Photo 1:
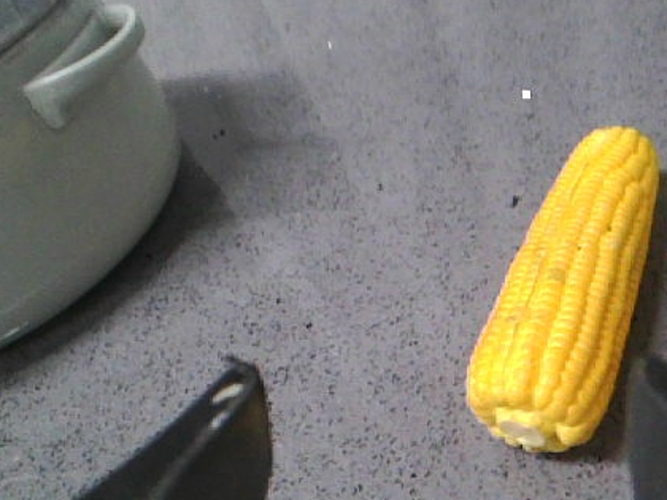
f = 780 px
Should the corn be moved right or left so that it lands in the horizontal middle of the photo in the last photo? Left
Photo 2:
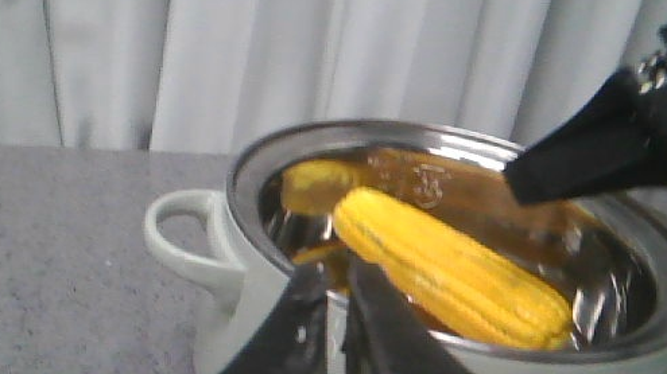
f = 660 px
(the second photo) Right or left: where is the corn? Right
